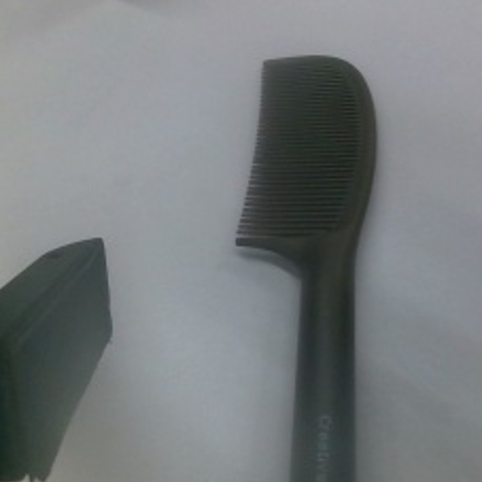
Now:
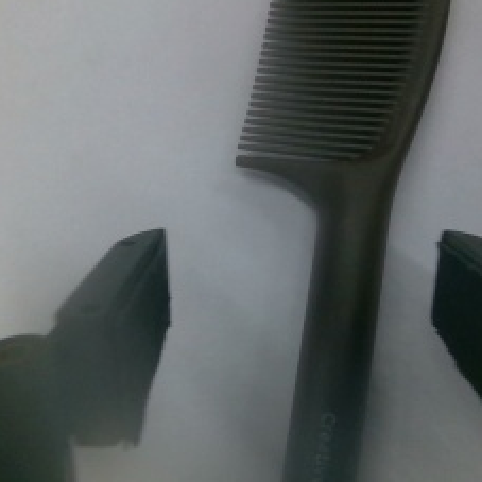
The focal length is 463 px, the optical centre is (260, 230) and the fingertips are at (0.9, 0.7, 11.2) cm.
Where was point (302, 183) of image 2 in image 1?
[286, 253]
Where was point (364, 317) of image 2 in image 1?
[346, 352]
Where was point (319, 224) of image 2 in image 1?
[302, 285]
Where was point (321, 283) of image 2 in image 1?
[309, 327]
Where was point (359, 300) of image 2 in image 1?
[340, 338]
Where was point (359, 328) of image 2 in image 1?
[344, 360]
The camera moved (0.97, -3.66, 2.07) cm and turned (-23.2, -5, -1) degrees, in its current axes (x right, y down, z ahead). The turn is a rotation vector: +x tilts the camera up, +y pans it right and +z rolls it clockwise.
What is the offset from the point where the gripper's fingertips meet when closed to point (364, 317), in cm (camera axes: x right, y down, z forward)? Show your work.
In image 1: (346, 352)
Lens distortion: small
Without the rotation = (346, 352) rotated by (23.2, 5, 1) degrees = (386, 164)
Disparity in y = 164 − 317 = -153 px
Pixels from centre = 164 − 230 = -66 px
Depth = (focal length × move down − pixels from centre × move ahead) ÷ disparity = (463 × (-3.66) − (-66) × 2.07) ÷ (-153) = (-1694.58 − (-136.62)) ÷ (-153) = -1557.96 ÷ (-153) = 10.2 cm
Right of the camera = (x − centre x) × depth ÷ focal length = (364 − 260) × 10.2 ÷ 463 = 2.3 cm
Down from the camera = (y − centre y) × depth ÷ focal length = (317 − 230) × 10.2 ÷ 463 = 1.9 cm
Offset = (right, down, depth) − fingertips = (2.3, 1.9, 10.2) − (0.9, 0.7, 11.2) = (1.4, 1.2, -1.0) cm
If I closed now, would that point be between the fingertips? yes
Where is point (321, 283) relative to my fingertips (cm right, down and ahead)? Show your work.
In image 1: (309, 327)
Lens distortion: small
Without the rotation = (309, 327) rotated by (23.2, 5, 1) degrees = (351, 138)
Disparity in y = 138 − 283 = -145 px
Pixels from centre = 138 − 230 = -92 px
Depth = (focal length × move down − pixels from centre × move ahead) ÷ disparity = (463 × (-3.66) − (-92) × 2.07) ÷ (-145) = (-1694.58 − (-190.44)) ÷ (-145) = -1504.14 ÷ (-145) = 10.4 cm
Right of the camera = (x − centre x) × depth ÷ focal length = (321 − 260) × 10.4 ÷ 463 = 1.4 cm
Down from the camera = (y − centre y) × depth ÷ focal length = (283 − 230) × 10.4 ÷ 463 = 1.2 cm
Offset = (right, down, depth) − fingertips = (1.4, 1.2, 10.4) − (0.9, 0.7, 11.2) = (0.5, 0.5, -0.8) cm
If I closed now, would that point be between the fingertips? yes
